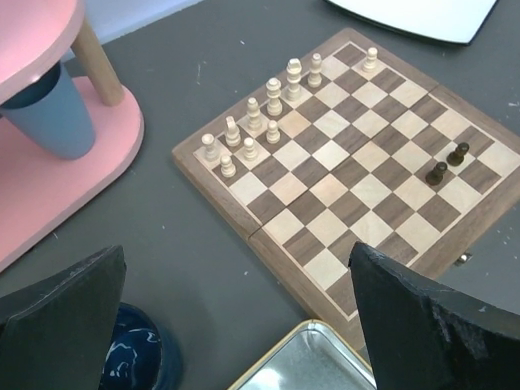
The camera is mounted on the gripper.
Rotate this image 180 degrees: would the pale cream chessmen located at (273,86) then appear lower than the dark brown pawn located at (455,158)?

yes

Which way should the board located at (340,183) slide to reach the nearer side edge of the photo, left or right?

right

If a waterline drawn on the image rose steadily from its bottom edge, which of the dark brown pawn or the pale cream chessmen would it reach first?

the dark brown pawn

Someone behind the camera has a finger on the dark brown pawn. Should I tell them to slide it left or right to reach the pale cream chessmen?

left

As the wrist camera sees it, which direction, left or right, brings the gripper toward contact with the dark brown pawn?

right

